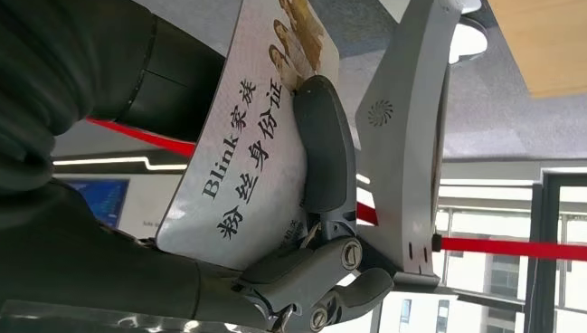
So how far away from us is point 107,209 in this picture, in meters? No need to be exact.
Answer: 4.80 meters
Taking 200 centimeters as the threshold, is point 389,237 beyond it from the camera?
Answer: No
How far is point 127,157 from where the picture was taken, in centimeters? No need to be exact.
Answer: 508 centimeters
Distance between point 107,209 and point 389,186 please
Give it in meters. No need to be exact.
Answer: 4.46 meters
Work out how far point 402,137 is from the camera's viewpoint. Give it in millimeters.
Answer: 1160 millimeters
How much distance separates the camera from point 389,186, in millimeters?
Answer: 1137 millimeters
